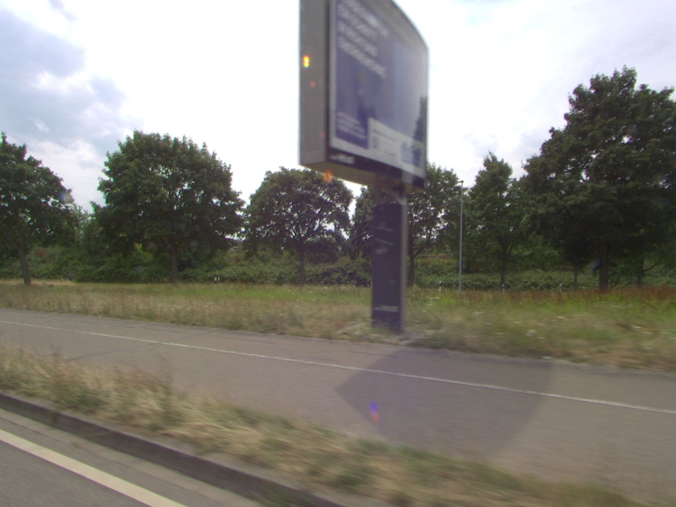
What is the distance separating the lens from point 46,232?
35467 mm

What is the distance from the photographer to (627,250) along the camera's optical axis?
34.0 meters

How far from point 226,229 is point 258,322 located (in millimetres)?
28927

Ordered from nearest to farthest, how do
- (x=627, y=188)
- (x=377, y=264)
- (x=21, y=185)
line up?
(x=377, y=264) < (x=627, y=188) < (x=21, y=185)

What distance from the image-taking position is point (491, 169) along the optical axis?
160ft

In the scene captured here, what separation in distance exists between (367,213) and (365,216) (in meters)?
0.42

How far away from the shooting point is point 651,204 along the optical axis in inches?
1007

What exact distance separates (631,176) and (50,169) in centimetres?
4110

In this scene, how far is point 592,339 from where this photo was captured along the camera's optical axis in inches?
271

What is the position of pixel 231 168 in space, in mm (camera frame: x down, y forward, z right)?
(-6765, 37960, -8837)

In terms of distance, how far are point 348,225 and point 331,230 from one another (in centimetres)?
351

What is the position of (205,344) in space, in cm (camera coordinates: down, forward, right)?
(146, 754, -221)

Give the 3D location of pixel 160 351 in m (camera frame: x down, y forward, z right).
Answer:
(1.47, 7.07, -2.77)

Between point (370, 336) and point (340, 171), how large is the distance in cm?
265

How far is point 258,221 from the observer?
38.1 metres

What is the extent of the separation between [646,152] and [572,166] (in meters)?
4.31

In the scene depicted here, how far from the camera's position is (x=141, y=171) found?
34.1 metres

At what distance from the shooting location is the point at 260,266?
71.1 meters

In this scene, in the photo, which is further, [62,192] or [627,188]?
[62,192]

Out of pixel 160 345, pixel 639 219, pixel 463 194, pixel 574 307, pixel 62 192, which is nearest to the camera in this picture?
pixel 160 345

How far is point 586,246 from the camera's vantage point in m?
31.8

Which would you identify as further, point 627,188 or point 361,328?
point 627,188

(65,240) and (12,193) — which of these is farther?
(65,240)
